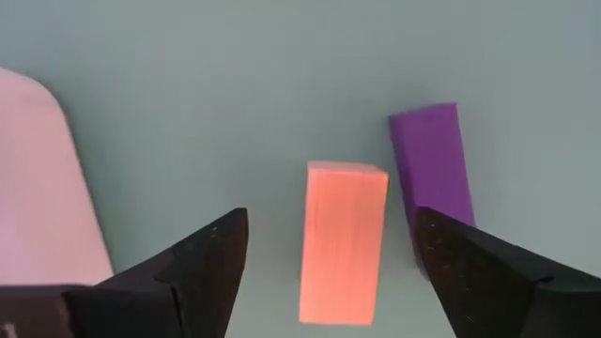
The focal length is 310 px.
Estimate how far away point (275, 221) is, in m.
0.134
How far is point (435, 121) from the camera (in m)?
0.116
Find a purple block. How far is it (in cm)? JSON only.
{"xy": [435, 178], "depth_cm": 11.8}
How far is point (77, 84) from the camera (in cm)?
12.4
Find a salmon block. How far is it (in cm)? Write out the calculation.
Pixel: (343, 241)
Edge pixels: (303, 241), (380, 246)
Apparent size = sqrt((380 - 303)^2 + (246 - 241)^2) = 77 px
Real size: about 2.7 cm
Distance from the camera = focal length * real size / apparent size = 310 * 2.7 / 77 = 10.9 cm
